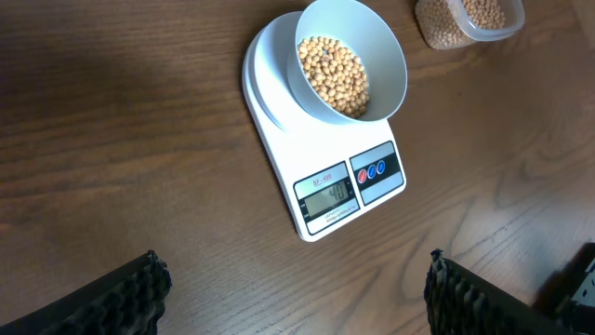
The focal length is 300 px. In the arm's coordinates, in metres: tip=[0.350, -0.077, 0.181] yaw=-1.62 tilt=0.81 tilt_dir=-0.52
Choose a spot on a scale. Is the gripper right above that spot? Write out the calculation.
Scale: pixel (336, 161)
Where the gripper would land: (202, 253)
Gap right in the picture ≈ 0.124 m
Gap up in the picture ≈ 0.093 m
Picture right, in the arm's axes = (cos(yaw), sin(yaw)) = (cos(-1.62), sin(-1.62)) = (-0.049, -0.999)
Picture up, in the arm's axes = (-sin(yaw), cos(yaw)) = (0.999, -0.049)
Move = gap right × picture right + gap up × picture up = 0.124 × (-0.049, -0.999) + 0.093 × (0.999, -0.049) = (0.087, -0.128) m
New position = tip + move = (0.350, -0.077) + (0.087, -0.128) = (0.437, -0.205) m
Distance to move = √(0.087² + (-0.128)²) = 0.155 m
Lined up (within 0.02 m)? 0.155 ≥ 0.02, so no
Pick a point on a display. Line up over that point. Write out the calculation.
Display: pixel (333, 194)
Where the gripper would land: (202, 253)
Gap right in the picture ≈ 0.122 m
Gap up in the picture ≈ 0.059 m
Picture right, in the arm's axes = (cos(yaw), sin(yaw)) = (cos(-1.62), sin(-1.62)) = (-0.049, -0.999)
Picture up, in the arm's axes = (-sin(yaw), cos(yaw)) = (0.999, -0.049)
Move = gap right × picture right + gap up × picture up = 0.122 × (-0.049, -0.999) + 0.059 × (0.999, -0.049) = (0.053, -0.125) m
New position = tip + move = (0.350, -0.077) + (0.053, -0.125) = (0.403, -0.202) m
Distance to move = √(0.053² + (-0.125)²) = 0.136 m
Lined up to begin with (within 0.02 m)? 0.136 ≥ 0.02, so no
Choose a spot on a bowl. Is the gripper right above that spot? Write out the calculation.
Bowl: pixel (341, 20)
Where the gripper would land: (202, 253)
Gap right in the picture ≈ 0.102 m
Gap up in the picture ≈ 0.223 m
Picture right, in the arm's axes = (cos(yaw), sin(yaw)) = (cos(-1.62), sin(-1.62)) = (-0.049, -0.999)
Picture up, in the arm's axes = (-sin(yaw), cos(yaw)) = (0.999, -0.049)
Move = gap right × picture right + gap up × picture up = 0.102 × (-0.049, -0.999) + 0.223 × (0.999, -0.049) = (0.218, -0.113) m
New position = tip + move = (0.350, -0.077) + (0.218, -0.113) = (0.568, -0.190) m
Distance to move = √(0.218² + (-0.113)²) = 0.246 m
Lined up (within 0.02 m)? 0.246 ≥ 0.02, so no
